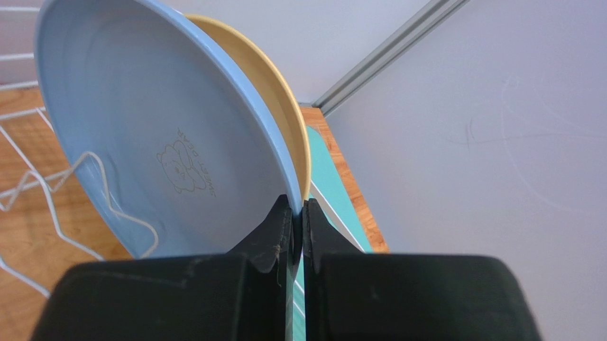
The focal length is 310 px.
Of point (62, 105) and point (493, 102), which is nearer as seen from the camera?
point (62, 105)

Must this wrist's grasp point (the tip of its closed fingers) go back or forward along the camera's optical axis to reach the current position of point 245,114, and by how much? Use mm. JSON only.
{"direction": "back", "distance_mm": 19}

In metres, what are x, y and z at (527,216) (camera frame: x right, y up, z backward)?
(0.337, -0.069, -0.447)

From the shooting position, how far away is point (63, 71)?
0.569 ft

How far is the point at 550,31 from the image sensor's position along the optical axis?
0.41 m

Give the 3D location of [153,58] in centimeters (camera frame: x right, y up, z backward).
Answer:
(-7.0, 5.3, -14.6)

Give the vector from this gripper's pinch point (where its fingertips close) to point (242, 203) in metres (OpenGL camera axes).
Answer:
(-0.031, -0.001, -0.017)

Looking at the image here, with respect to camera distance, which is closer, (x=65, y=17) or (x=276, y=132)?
(x=276, y=132)

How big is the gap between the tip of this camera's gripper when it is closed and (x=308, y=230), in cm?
5.1

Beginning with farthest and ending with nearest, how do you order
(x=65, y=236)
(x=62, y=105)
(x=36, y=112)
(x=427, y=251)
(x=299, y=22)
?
(x=427, y=251)
(x=299, y=22)
(x=36, y=112)
(x=65, y=236)
(x=62, y=105)

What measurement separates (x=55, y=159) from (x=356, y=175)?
480mm

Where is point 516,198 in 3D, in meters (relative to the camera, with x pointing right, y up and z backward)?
(0.325, -0.043, -0.453)

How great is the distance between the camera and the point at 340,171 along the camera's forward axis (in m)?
0.56

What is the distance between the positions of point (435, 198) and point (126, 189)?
476 mm

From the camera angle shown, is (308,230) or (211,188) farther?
(211,188)

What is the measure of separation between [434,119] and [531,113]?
0.13m

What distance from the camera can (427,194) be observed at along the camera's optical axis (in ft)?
1.75

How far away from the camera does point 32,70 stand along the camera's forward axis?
0.28 metres

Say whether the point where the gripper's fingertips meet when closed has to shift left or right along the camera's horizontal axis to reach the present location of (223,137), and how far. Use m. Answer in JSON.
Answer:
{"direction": "left", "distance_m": 0.037}

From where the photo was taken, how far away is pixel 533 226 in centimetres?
44.4

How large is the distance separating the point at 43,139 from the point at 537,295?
2.121 ft

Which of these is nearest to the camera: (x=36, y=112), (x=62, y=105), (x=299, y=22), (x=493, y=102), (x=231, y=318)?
(x=231, y=318)

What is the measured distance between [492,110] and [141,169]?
48.2 cm

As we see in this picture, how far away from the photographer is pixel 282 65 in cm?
46.4

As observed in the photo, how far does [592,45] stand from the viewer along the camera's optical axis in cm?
38.5

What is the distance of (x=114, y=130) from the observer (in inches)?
7.59

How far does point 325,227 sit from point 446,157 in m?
0.47
